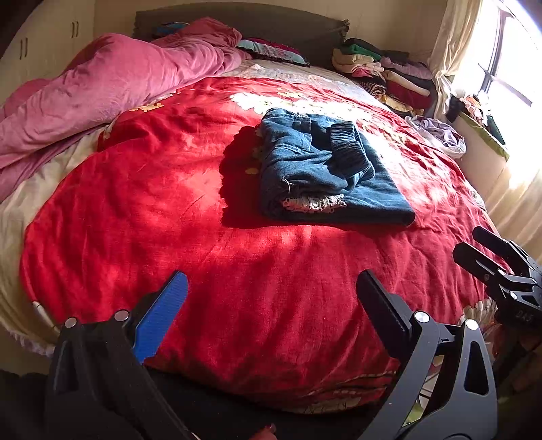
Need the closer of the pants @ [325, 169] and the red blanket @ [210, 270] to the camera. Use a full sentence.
Between the red blanket @ [210, 270] and the pants @ [325, 169], the nearer to the camera turns out to be the red blanket.
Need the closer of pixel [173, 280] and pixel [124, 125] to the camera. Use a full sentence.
Between pixel [124, 125] and pixel [173, 280], the nearer to the camera turns out to be pixel [173, 280].
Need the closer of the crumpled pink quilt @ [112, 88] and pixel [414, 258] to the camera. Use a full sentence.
Between pixel [414, 258] and the crumpled pink quilt @ [112, 88], the nearer to the camera turns out to be pixel [414, 258].
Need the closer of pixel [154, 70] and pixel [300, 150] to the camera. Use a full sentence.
Between pixel [300, 150] and pixel [154, 70], the nearer to the camera turns out to be pixel [300, 150].
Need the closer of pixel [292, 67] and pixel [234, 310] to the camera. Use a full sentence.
Between pixel [234, 310] and pixel [292, 67], the nearer to the camera turns out to be pixel [234, 310].
